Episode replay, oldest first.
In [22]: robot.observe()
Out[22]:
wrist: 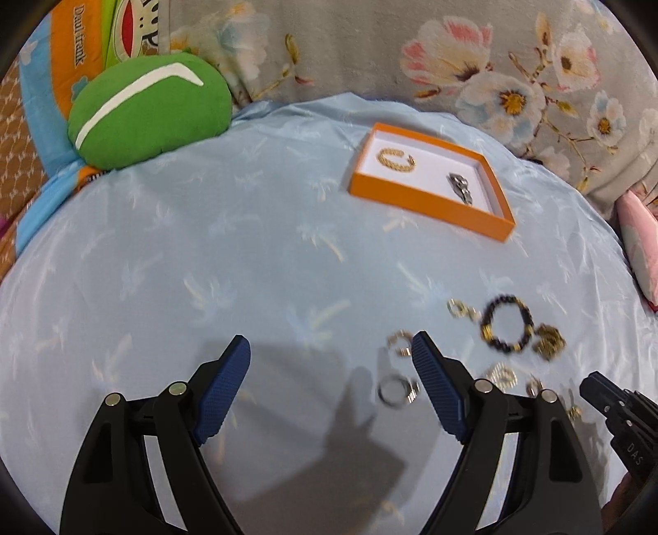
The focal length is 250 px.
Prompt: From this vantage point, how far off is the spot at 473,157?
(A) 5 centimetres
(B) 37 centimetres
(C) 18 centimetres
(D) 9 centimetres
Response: B

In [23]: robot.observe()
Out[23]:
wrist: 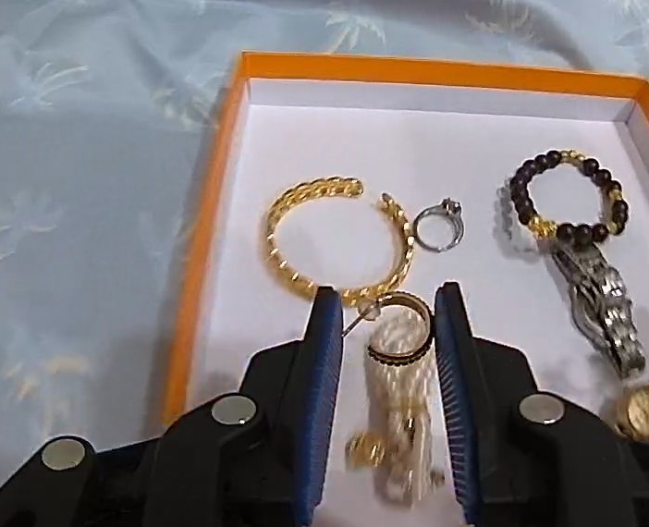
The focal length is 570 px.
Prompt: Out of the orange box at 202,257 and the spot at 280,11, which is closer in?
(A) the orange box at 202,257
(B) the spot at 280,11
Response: A

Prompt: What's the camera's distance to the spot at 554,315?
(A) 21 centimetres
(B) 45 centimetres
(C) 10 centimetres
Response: A

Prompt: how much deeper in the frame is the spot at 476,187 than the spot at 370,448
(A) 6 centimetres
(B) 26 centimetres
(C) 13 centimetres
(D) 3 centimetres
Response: A

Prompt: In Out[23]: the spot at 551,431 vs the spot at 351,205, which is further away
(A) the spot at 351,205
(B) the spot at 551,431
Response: A

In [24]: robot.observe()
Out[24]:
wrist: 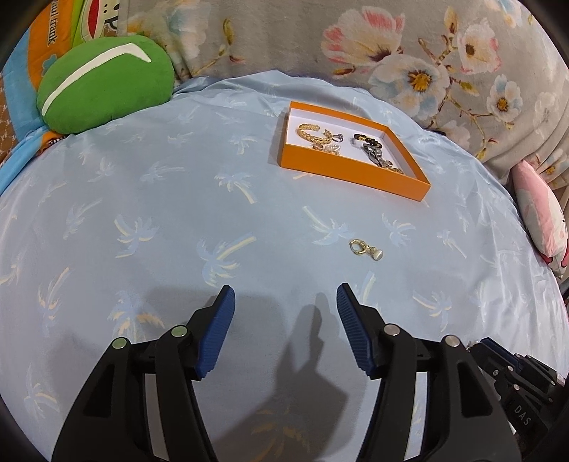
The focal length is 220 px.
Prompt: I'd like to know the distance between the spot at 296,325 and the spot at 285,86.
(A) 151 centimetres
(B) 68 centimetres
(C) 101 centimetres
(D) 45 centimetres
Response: D

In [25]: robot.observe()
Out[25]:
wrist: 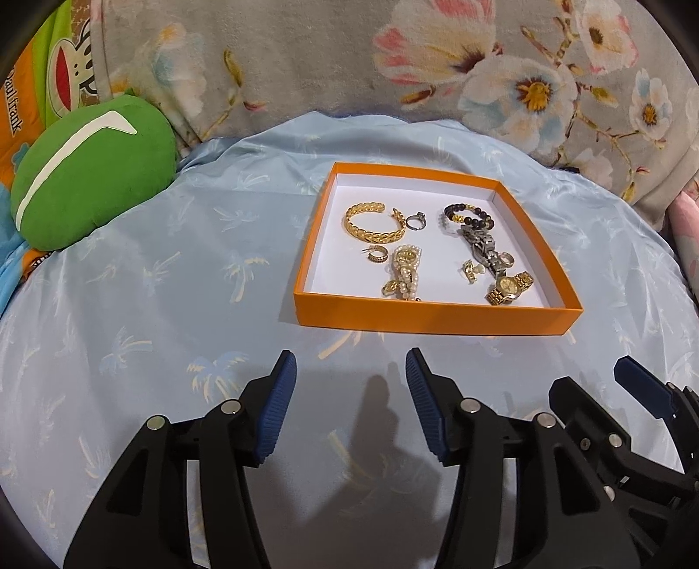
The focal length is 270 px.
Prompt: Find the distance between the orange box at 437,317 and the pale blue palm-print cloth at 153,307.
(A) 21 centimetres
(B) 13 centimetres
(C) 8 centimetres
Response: A

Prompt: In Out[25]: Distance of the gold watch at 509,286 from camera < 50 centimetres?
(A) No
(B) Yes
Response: B

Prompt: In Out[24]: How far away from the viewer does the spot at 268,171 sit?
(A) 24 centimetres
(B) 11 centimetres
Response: A

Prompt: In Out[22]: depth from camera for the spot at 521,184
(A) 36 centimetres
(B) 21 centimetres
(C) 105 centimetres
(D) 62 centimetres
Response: A

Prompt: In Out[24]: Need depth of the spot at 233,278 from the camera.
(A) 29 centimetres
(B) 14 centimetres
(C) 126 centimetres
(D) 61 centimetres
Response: B

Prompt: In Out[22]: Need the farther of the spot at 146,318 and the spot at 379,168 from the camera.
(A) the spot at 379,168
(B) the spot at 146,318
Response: A

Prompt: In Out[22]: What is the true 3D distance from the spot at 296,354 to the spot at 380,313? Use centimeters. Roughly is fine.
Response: 7 centimetres

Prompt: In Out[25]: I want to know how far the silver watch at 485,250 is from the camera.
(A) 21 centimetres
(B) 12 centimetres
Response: A

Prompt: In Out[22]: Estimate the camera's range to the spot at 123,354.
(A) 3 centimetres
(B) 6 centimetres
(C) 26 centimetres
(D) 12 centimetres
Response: D

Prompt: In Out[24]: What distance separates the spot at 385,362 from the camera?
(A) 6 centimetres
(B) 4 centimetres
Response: A

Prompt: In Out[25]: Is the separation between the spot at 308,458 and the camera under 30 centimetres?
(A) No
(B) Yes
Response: B

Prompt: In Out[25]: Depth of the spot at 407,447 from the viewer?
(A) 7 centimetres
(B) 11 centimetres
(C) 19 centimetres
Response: B

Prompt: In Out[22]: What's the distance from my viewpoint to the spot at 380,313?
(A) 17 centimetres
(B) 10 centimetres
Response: A

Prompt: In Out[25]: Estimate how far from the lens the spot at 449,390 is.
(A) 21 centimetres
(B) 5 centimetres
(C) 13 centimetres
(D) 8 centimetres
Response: D

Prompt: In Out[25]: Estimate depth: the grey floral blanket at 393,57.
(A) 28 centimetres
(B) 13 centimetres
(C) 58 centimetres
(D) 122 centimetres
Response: A

